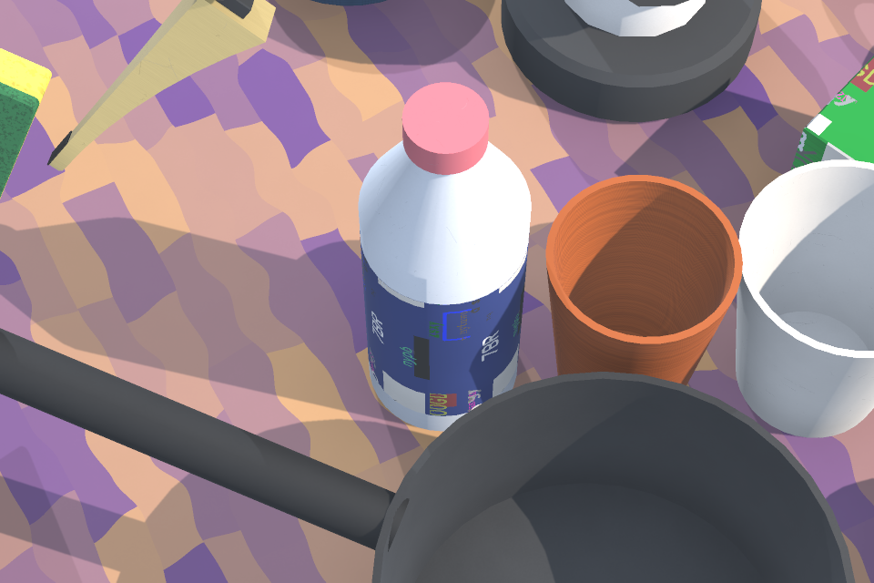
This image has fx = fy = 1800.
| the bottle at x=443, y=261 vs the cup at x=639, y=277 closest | the bottle |
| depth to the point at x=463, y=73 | 33.8 inches |
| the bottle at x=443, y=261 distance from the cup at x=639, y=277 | 5.2 inches |
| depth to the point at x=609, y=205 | 28.0 inches |
